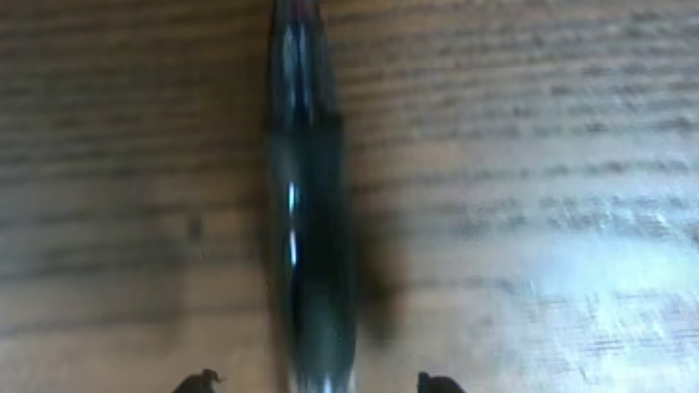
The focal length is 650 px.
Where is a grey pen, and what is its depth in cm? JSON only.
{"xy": [312, 250], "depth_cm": 9.3}
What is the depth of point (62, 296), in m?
0.107
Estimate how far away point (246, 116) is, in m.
0.093
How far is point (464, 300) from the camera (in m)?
0.104
